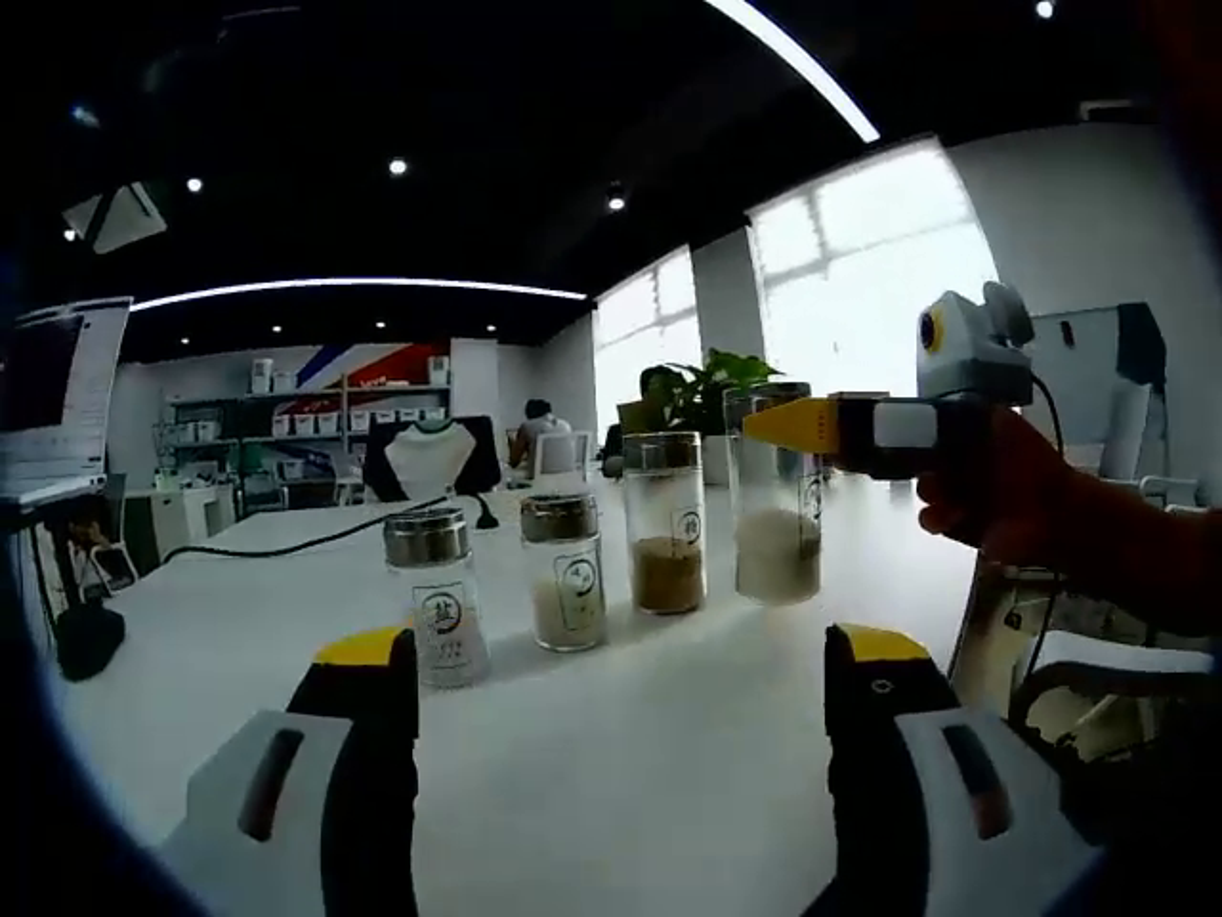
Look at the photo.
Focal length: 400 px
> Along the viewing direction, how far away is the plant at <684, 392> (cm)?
The plant at <684, 392> sits about 104.6 centimeters away.
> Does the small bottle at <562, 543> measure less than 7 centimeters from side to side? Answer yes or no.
Yes
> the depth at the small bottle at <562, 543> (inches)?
Looks like 8.2 inches.
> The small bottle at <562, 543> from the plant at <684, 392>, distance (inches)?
It's about 34.9 inches.
